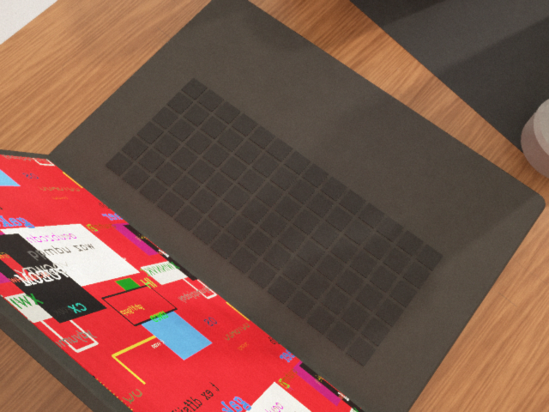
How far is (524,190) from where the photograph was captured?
21.45 inches

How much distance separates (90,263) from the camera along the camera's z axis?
0.40 metres

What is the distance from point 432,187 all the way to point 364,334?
13.9 cm

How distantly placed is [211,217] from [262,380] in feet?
0.53

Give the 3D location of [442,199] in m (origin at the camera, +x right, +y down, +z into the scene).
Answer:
(0.139, -0.005, 0.539)

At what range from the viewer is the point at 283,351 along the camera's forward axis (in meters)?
0.47

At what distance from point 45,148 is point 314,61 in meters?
0.25

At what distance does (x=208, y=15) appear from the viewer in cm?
60.1

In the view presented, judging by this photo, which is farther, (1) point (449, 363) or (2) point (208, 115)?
(2) point (208, 115)

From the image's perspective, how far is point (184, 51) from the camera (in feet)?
1.92

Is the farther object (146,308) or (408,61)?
(408,61)

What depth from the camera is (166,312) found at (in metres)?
0.41

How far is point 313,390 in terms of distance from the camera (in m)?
0.44

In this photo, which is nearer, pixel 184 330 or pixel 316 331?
pixel 184 330

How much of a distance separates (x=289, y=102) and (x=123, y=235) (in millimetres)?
190

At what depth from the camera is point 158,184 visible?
53.2cm

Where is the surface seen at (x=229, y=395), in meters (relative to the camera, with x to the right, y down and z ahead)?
(-0.025, 0.105, 0.360)
